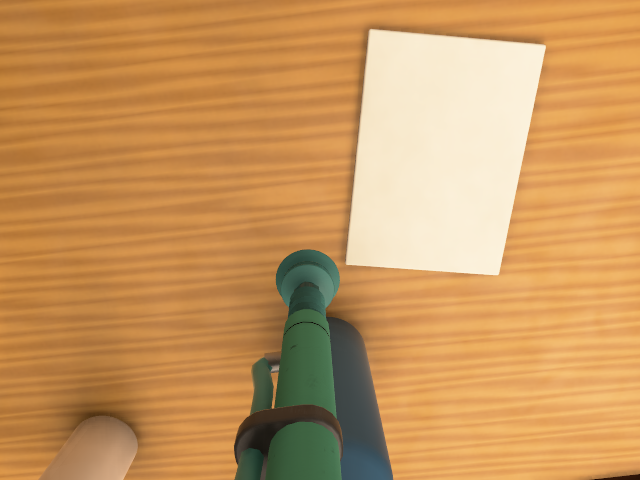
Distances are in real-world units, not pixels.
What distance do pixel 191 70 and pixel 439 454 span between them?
0.407 meters

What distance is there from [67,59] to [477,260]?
35.1 centimetres

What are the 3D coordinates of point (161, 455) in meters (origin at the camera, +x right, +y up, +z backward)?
(-0.152, -0.207, -0.430)

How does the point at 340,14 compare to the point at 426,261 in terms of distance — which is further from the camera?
the point at 426,261

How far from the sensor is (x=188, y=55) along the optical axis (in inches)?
12.95

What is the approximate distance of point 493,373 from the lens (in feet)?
1.342

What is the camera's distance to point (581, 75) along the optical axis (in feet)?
1.103

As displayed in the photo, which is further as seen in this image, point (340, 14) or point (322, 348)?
point (340, 14)

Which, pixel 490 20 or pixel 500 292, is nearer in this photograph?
pixel 490 20

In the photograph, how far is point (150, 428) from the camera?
421 mm

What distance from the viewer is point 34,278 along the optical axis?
0.377m

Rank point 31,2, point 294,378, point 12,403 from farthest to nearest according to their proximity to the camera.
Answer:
point 12,403 → point 31,2 → point 294,378

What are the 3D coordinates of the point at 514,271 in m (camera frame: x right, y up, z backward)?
(0.165, -0.027, -0.381)

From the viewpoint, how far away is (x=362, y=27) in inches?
12.79

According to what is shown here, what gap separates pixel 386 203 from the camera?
35.6 cm

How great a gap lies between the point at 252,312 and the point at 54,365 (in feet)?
0.610

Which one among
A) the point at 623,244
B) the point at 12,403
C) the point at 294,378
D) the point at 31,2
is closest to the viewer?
the point at 294,378

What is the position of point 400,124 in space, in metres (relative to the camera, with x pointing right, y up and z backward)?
(0.061, 0.087, -0.339)

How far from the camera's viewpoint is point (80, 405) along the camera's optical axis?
413 mm

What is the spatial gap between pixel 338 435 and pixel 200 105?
28.8cm

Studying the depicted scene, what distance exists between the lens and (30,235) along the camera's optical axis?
0.366 m

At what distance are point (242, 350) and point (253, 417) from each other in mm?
294

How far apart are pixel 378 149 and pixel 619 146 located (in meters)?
0.190
